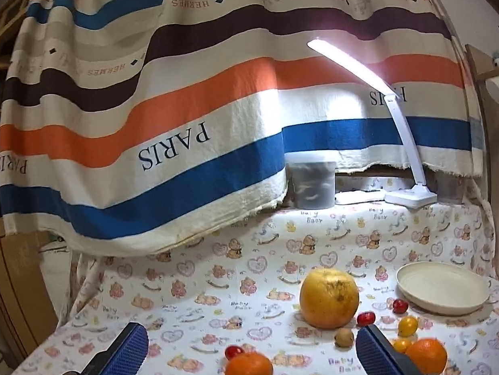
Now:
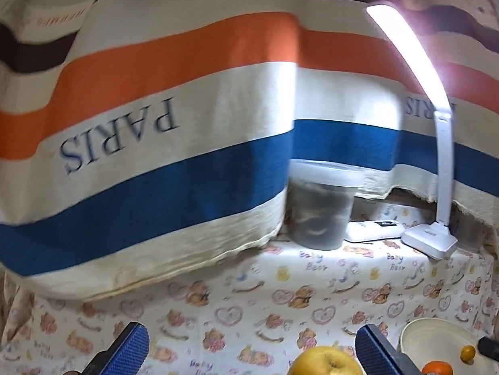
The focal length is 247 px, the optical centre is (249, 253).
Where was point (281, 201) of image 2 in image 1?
[281, 177]
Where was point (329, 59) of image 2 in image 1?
[302, 79]
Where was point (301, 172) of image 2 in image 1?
[294, 159]
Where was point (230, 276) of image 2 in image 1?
[255, 232]
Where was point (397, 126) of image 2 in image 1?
[362, 116]
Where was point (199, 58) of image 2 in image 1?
[216, 96]
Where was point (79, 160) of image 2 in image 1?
[150, 162]
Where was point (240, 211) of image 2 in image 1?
[254, 182]
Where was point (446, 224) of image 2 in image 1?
[424, 184]
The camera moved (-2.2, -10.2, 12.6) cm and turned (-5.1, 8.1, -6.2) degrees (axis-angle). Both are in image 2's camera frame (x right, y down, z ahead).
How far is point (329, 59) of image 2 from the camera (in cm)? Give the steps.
Same point in image 1: (302, 79)
Lens distortion: too large to triangulate
Depth by eye ≈ 24.7 cm
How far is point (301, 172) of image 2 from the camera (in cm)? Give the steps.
Same point in image 1: (294, 159)
Lens distortion: too large to triangulate
Depth by eye ≈ 27.2 cm
